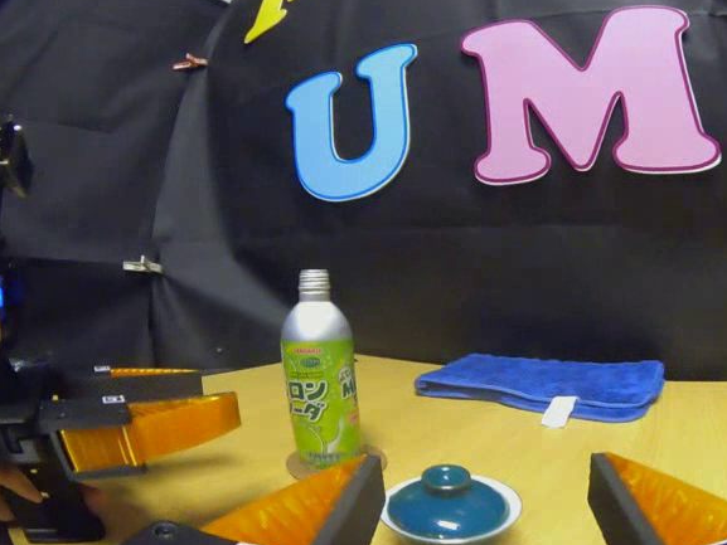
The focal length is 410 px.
[INFO] far object the lidded teacup at <449, 516> vs pixel <717, 325>: pixel <717, 325>
[INFO] pixel <675, 200> range from camera: 16 in
[INFO] greater camera distance (pixel <631, 501>, pixel <677, 307>): pixel <677, 307>
[INFO] pixel <505, 273> camera depth: 24 in
[INFO] pixel <654, 238> distance from viewpoint: 17 in
[INFO] measured depth of pixel <502, 209>: 23 in
